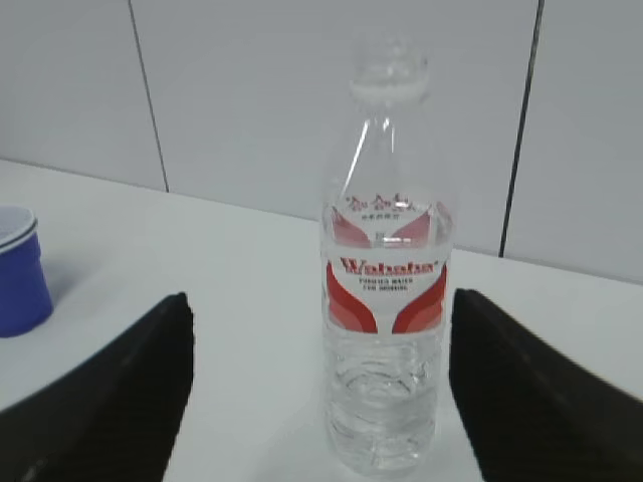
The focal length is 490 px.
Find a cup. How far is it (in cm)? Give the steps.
Position in the image: (16, 281)
Endpoints: (26, 209), (26, 331)
Apparent size = 331 - 209 = 122 px
True size ≈ 9.8 cm
Distance from the camera = focal length × true size / apparent size = 490 × 9.8 / 122 = 39.4 cm
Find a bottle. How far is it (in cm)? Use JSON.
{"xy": [387, 331], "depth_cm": 22.0}
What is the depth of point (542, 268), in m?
0.440
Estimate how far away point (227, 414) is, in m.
0.317
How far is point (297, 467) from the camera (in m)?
0.282
